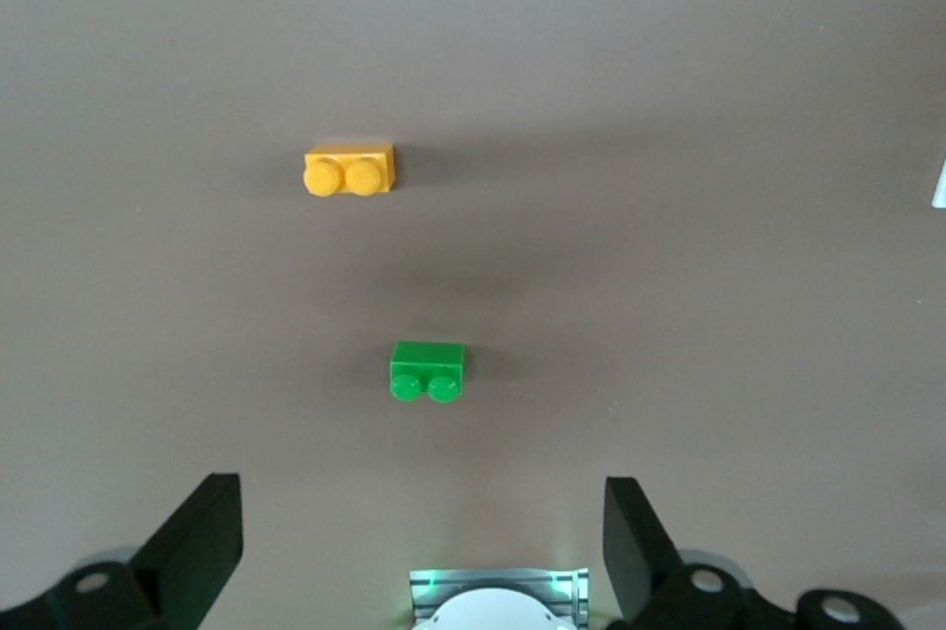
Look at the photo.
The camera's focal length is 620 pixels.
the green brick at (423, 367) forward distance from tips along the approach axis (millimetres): 360
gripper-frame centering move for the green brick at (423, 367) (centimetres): left 2.7 and down 6.5
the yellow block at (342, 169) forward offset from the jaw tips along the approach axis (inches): 12.4
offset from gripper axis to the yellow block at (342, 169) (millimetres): left 84 and up 101
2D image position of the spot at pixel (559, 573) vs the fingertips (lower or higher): lower
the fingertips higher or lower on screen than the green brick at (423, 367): lower
